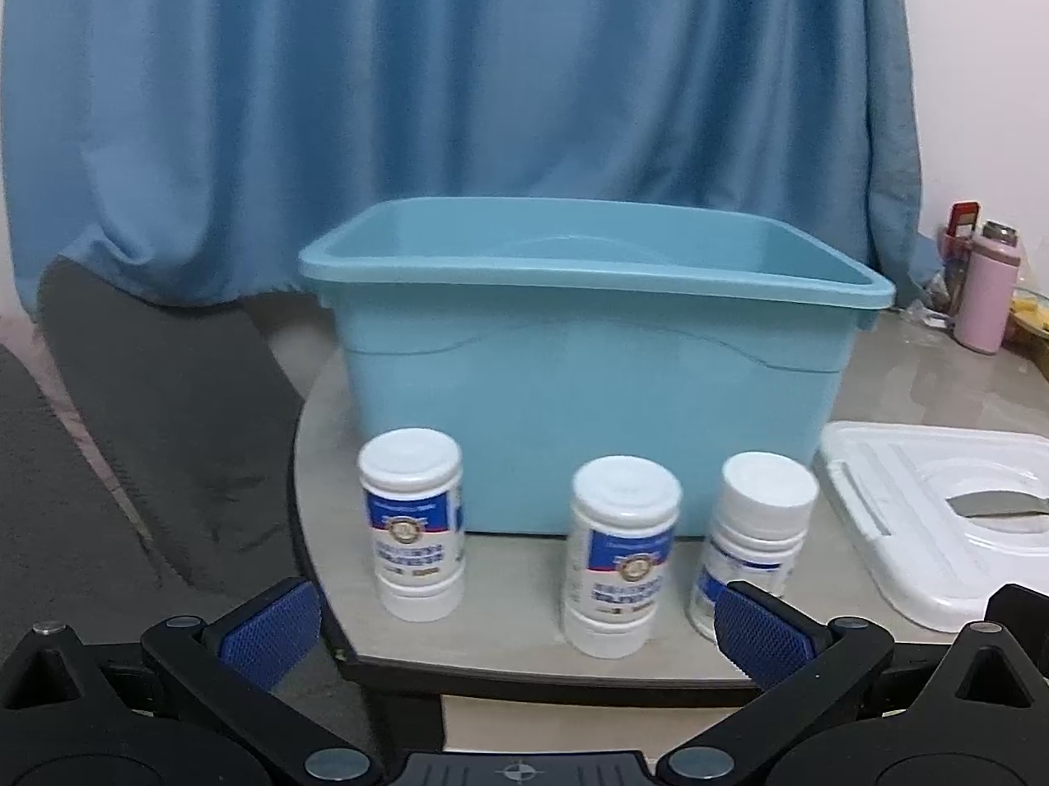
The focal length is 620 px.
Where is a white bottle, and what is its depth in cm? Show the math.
Position in the image: (627, 500)
Endpoints: (566, 552), (667, 561)
Span in pixels = √((667 - 566)² + (561 - 552)²) = 101 px
Physical span ≈ 4.5 cm
Depth = focal length · physical span / span in pixels = 620 · 4.5 / 101 = 27.6 cm
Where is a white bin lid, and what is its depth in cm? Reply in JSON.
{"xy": [939, 564], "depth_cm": 31.9}
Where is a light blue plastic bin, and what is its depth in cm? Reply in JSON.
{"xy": [559, 333], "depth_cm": 28.9}
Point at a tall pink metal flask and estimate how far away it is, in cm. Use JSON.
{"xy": [993, 262], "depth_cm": 64.7}
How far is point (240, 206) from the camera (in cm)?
82.7
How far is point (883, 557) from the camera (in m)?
0.328
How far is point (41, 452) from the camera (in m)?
0.540
